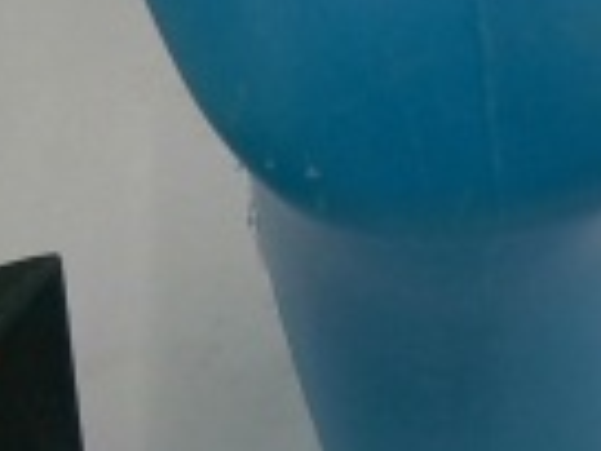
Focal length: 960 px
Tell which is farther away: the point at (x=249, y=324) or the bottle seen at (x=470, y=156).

The point at (x=249, y=324)

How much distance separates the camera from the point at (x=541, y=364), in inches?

3.4 inches

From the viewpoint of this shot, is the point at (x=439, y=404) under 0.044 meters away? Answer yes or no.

No

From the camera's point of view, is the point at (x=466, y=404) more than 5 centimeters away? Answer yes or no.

Yes

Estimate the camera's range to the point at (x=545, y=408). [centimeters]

9.2 centimeters

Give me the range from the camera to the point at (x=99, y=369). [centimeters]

23.4 centimeters

